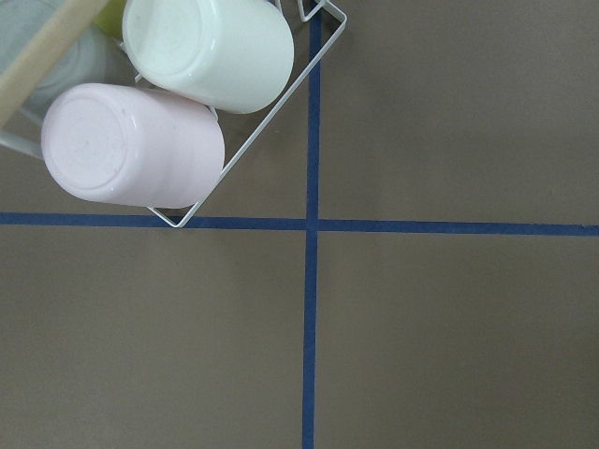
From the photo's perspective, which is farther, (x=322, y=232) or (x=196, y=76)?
(x=322, y=232)

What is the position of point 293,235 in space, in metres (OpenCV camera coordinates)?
(-0.006, 0.007, 0.372)

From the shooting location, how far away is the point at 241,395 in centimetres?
36.8

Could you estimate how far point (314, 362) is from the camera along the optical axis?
37.0cm

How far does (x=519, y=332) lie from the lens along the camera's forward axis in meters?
0.372

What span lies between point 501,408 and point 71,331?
14.58 inches

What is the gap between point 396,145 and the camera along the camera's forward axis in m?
0.376

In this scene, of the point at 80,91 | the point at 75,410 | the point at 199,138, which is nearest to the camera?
the point at 80,91

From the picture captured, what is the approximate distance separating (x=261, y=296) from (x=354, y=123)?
169 millimetres

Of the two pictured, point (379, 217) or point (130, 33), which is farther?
point (379, 217)

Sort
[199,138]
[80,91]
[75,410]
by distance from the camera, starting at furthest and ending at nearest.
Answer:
[75,410] → [199,138] → [80,91]

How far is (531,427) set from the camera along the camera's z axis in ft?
1.214

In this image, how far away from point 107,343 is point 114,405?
52mm

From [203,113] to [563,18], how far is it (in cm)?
33.4

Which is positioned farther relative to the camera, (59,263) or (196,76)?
(59,263)

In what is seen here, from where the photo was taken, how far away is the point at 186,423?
367 millimetres

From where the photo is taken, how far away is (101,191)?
217 millimetres

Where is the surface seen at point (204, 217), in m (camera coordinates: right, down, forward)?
(-0.081, -0.008, 0.371)

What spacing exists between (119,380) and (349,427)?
198 millimetres

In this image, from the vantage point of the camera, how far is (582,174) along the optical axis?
14.86 inches

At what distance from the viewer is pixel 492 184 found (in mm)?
376

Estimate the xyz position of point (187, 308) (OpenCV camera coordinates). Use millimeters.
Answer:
(-95, 69, 369)

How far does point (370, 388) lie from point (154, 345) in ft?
0.610
